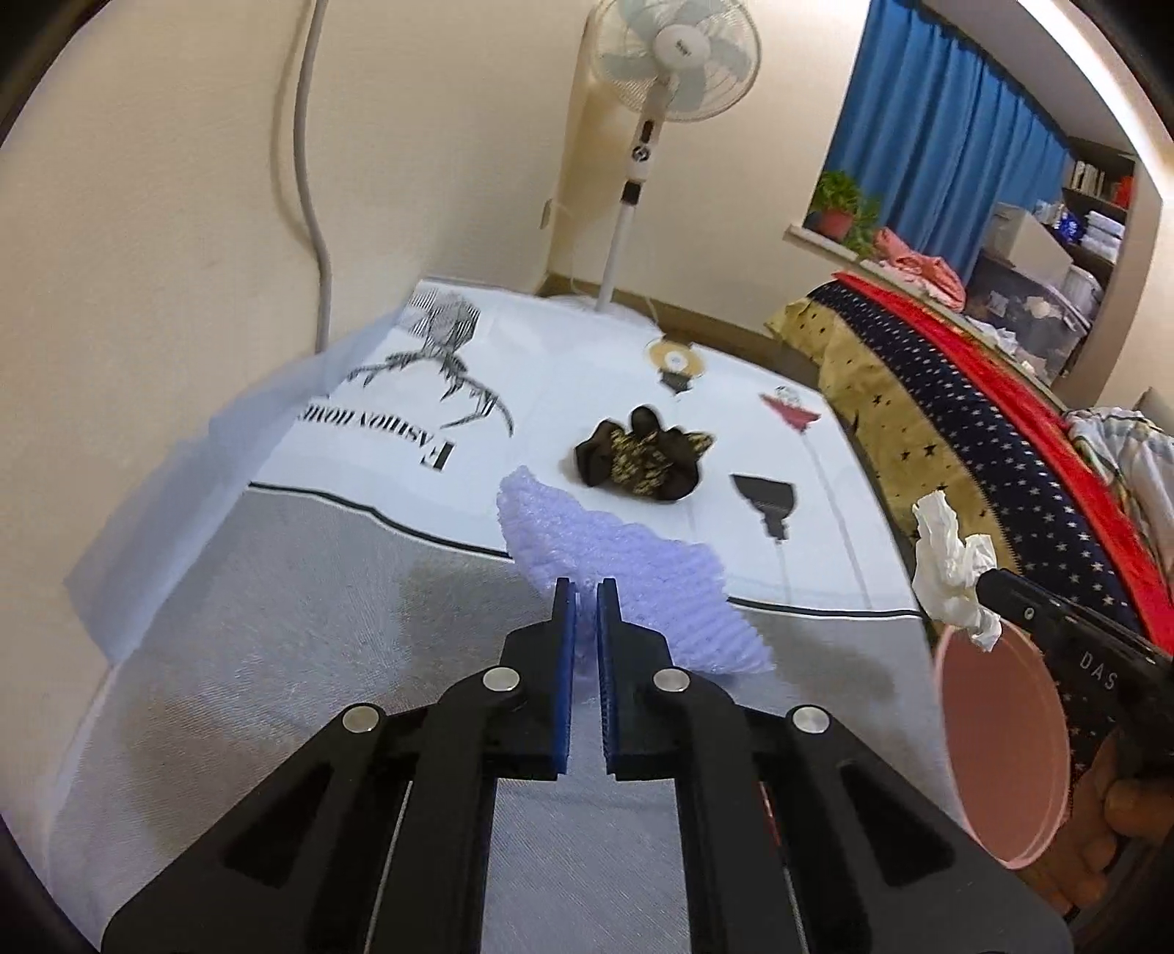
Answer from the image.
breadth of the dark wrapper: 76 millimeters
the table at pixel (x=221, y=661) distance from viewpoint: 147 millimeters
